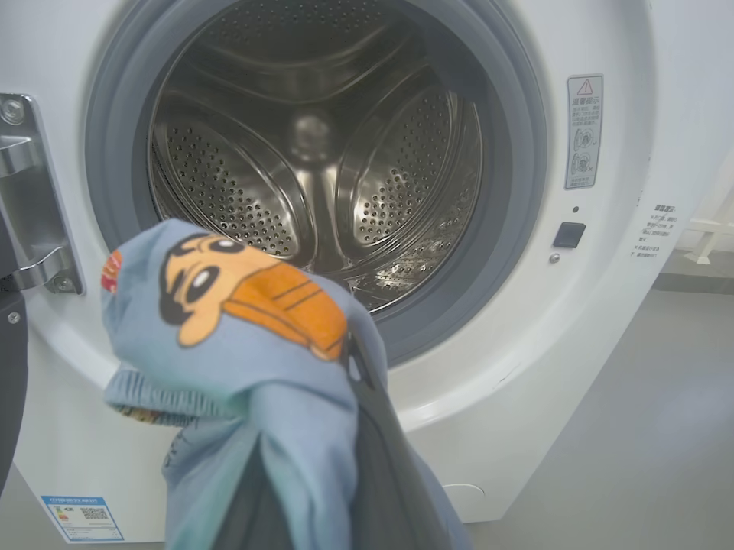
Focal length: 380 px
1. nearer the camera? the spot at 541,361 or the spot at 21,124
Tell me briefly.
It looks like the spot at 21,124 is nearer.
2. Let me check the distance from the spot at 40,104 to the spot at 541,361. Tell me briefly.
The distance is about 443 millimetres.
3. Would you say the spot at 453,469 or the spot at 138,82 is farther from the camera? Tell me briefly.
The spot at 453,469 is deeper.
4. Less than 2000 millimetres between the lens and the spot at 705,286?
Yep.
